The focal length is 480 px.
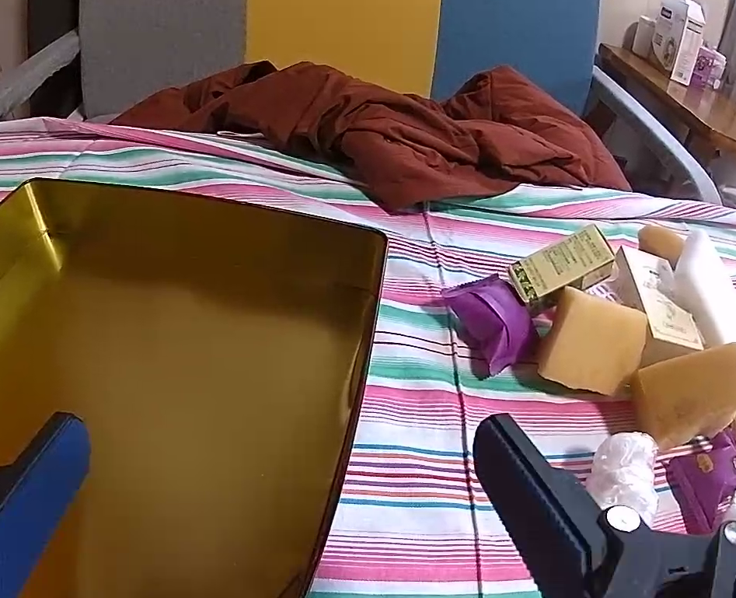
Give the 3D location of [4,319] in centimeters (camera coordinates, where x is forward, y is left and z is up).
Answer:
(25.5, 24.3, -1.8)

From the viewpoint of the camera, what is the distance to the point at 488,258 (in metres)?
0.375

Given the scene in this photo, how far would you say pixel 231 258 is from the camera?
0.312 meters

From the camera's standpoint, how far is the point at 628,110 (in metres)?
0.805

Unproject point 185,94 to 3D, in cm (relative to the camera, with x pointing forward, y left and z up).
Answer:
(65.7, 27.6, 32.1)

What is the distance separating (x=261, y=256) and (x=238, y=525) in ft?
0.564

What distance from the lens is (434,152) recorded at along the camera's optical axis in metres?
0.417

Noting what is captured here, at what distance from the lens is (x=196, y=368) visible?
0.258 m

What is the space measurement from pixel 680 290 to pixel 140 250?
39.8cm

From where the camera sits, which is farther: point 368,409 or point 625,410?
point 625,410

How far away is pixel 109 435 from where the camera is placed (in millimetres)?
219

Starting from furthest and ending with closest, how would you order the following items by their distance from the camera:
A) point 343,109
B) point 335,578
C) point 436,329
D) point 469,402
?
point 343,109 → point 436,329 → point 469,402 → point 335,578

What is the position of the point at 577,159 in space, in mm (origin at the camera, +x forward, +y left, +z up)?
(461, -229, 142)

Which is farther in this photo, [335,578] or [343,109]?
[343,109]

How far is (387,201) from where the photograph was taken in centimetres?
39.0

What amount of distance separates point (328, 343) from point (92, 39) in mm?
936

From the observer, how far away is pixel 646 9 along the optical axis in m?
1.061

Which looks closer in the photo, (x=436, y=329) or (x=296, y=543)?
(x=296, y=543)

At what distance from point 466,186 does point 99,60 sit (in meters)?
0.867

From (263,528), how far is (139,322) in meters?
0.152

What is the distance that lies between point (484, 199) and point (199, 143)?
0.898ft

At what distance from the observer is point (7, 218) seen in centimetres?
27.2

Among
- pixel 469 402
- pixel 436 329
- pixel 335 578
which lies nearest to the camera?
pixel 335 578
